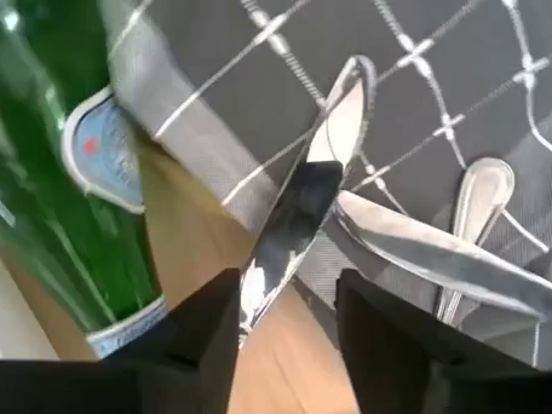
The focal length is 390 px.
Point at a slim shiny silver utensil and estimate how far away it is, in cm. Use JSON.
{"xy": [312, 185], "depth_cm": 13.8}
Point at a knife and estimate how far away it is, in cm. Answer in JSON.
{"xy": [427, 252], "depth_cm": 15.8}
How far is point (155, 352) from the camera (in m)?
0.061
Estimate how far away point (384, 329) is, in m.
0.072
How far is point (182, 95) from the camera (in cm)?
12.4
